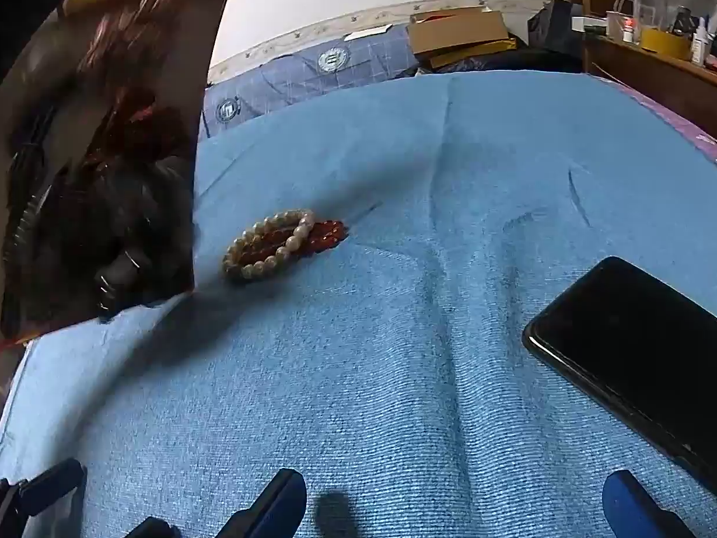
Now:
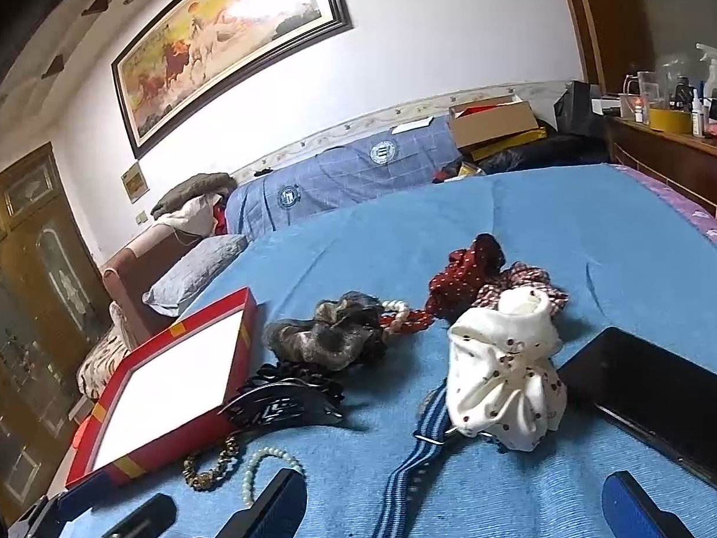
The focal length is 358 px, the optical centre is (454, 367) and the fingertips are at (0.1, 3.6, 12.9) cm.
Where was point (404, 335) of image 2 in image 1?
[304, 257]
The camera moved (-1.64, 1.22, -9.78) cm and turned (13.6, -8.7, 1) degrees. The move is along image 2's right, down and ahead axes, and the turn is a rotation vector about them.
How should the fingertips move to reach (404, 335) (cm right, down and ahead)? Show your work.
In image 1: (304, 257)
Lens distortion: too large to triangulate
Depth by eye ≈ 32.0 cm
Right of the camera = (x - centre x) * depth / focal length = (404 - 454) * 32.0 / 358 = -4.5 cm
Down from the camera = (y - centre y) * depth / focal length = (335 - 367) * 32.0 / 358 = -2.9 cm
From the fingertips = (right, down, depth) - fingertips = (-4.5, -2.9, 32.0) - (0.1, 3.6, 12.9) = (-4.6, -6.5, 19.1) cm
Between the fingers? no
